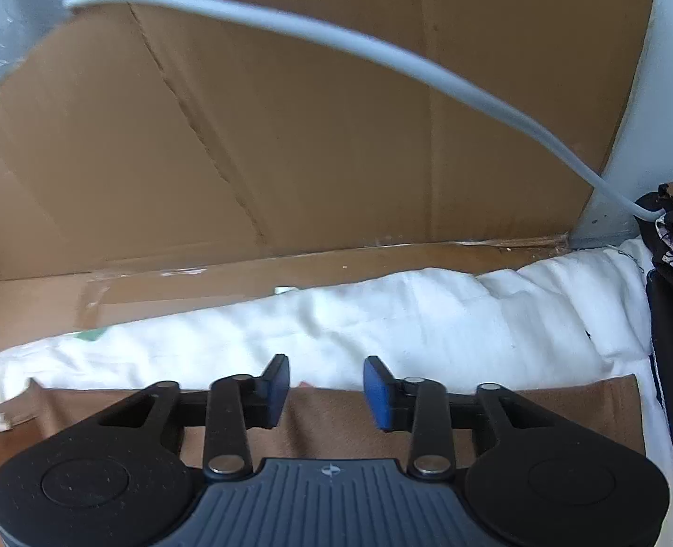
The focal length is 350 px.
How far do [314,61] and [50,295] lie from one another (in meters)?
0.386

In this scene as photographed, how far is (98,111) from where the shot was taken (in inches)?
6.25

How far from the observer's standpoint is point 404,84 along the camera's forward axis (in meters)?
0.139

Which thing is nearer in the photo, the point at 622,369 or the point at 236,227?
the point at 622,369

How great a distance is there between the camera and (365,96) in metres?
0.148

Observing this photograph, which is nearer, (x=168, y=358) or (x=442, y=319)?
(x=442, y=319)

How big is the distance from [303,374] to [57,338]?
249 millimetres

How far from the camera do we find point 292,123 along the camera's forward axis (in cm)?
16.7

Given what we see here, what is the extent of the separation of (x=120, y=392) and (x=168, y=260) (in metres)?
0.124

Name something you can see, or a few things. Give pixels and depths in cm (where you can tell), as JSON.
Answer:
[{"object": "grey cable", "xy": [383, 55]}, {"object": "white padded sheet", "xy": [430, 318], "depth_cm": 18.4}]

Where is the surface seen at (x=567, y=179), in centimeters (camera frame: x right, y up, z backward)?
(13.7, 5.7, -17.1)

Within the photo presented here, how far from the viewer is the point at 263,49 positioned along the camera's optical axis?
12.8 centimetres

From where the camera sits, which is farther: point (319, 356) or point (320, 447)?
point (319, 356)

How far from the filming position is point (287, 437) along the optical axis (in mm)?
166

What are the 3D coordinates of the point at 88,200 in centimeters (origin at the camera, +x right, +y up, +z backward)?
(-19.7, 6.0, -22.4)

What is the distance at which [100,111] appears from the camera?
0.522 feet

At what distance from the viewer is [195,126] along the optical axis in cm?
17.0

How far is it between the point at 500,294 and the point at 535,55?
12.5 centimetres
